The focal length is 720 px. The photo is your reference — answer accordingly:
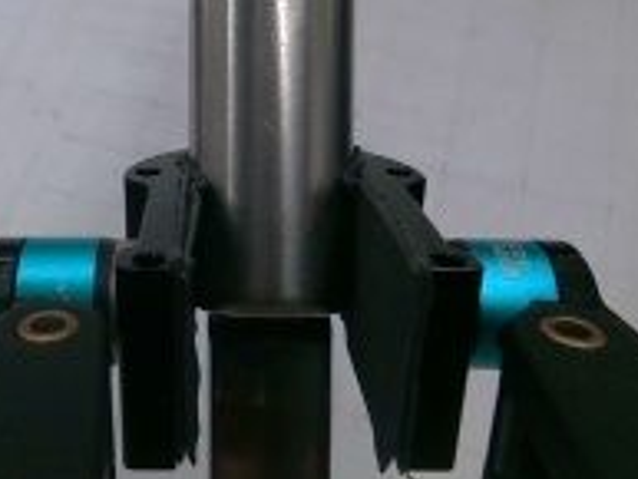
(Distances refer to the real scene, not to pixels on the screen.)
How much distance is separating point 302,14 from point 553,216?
0.509 feet

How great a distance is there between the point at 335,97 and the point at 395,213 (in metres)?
0.02

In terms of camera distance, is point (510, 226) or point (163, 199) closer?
point (163, 199)

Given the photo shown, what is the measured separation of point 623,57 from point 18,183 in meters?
0.20

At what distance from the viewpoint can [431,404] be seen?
0.08 meters

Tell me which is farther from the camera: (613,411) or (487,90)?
(487,90)

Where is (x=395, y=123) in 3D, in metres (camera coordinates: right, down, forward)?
(0.024, -0.038, 0.236)

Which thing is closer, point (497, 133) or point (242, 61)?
point (242, 61)

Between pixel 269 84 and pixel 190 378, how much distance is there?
37 millimetres

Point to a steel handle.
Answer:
(276, 31)

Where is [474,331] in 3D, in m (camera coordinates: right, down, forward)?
(0.016, 0.010, 0.081)

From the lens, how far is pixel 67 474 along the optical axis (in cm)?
5.3

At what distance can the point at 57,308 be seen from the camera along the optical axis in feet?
0.24

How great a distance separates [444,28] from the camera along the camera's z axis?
0.833 ft

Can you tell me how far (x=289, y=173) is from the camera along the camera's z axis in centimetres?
9.1

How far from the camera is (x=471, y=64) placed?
9.76 inches

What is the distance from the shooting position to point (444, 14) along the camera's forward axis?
0.841 feet

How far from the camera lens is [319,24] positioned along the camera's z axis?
89mm
